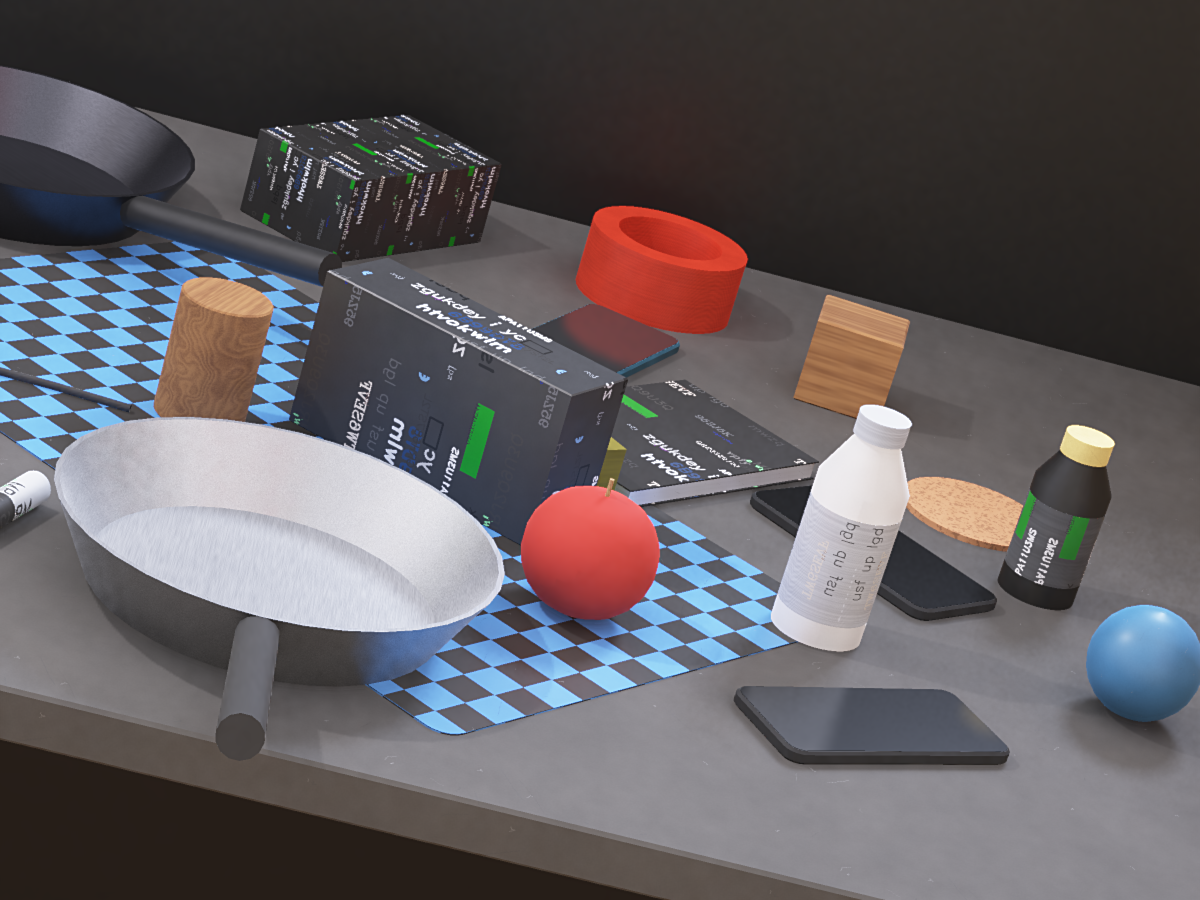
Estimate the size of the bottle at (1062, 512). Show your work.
True span ≈ 11.4 cm
Edges: (1030, 604), (1092, 429)
Apparent span = √((1092 − 1030)² + (604 − 429)²) = 186 px
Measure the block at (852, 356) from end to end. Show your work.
True span ≈ 7.6 cm
Edges: (835, 411), (868, 308)
Apparent span = √((868 − 835)² + (411 − 308)²) = 108 px
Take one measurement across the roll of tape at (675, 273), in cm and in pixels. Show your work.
True span ≈ 11.0 cm
Edges: (585, 247), (736, 292)
Apparent span = √((736 − 585)² + (292 − 247)²) = 158 px
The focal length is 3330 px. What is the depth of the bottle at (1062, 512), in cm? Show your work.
Distance = focal length × true span ÷ apparent span = 3330 × 11.4 ÷ 186 = 204.1 cm
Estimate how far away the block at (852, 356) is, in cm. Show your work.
Distance = focal length × true span ÷ apparent span = 3330 × 7.6 ÷ 108 = 234.3 cm
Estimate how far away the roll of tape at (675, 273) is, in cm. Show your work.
Distance = focal length × true span ÷ apparent span = 3330 × 11.0 ÷ 158 = 231.8 cm
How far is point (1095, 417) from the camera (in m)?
2.389
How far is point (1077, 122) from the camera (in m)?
2.444
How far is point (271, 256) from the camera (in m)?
2.055
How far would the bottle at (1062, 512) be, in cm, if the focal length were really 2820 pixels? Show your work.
Distance = focal length × true span ÷ apparent span = 2820 × 11.4 ÷ 186 = 172.8 cm
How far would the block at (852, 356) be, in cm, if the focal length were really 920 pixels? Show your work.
Distance = focal length × true span ÷ apparent span = 920 × 7.6 ÷ 108 = 64.7 cm
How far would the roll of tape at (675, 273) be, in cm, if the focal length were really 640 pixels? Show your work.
Distance = focal length × true span ÷ apparent span = 640 × 11.0 ÷ 158 = 44.6 cm
